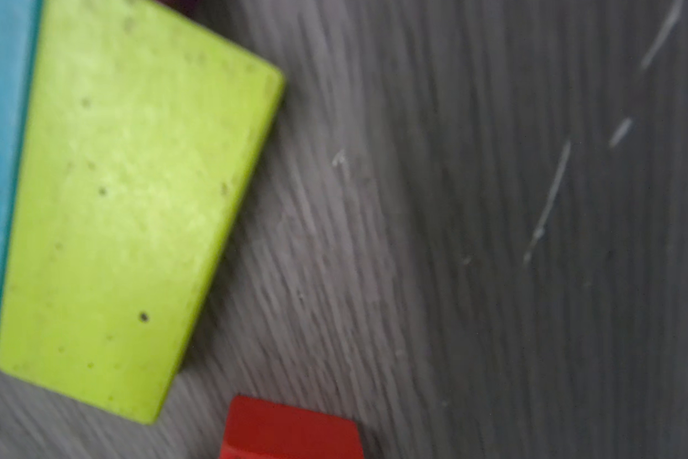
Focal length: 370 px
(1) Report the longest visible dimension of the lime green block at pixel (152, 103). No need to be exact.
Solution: Somewhere around 61 mm.
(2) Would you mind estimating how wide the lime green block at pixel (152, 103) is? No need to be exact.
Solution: The lime green block at pixel (152, 103): about 31 mm.
